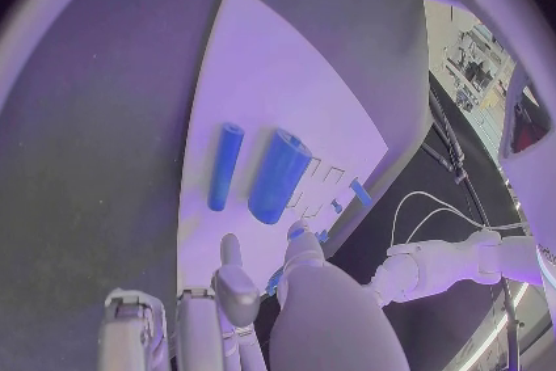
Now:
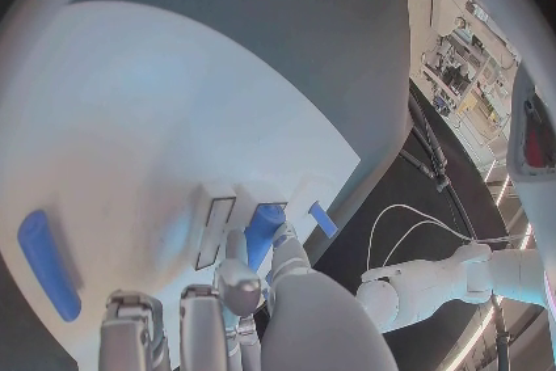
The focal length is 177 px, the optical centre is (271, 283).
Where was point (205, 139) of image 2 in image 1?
[314, 118]
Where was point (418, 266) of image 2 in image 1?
[436, 245]
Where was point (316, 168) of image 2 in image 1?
[359, 149]
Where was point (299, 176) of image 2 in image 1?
[349, 153]
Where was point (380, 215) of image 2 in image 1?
[404, 200]
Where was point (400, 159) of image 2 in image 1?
[421, 151]
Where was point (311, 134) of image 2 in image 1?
[360, 125]
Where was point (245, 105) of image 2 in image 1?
[334, 104]
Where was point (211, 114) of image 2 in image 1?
[320, 105]
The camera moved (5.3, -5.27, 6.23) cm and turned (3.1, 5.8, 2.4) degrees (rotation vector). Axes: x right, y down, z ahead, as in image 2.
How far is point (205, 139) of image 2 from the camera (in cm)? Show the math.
In image 1: (314, 118)
Lens distortion: too large to triangulate
Depth ≈ 7.5 cm
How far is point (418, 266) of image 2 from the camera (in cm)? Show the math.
In image 1: (436, 245)
Lens distortion: too large to triangulate
Depth ≈ 29.0 cm
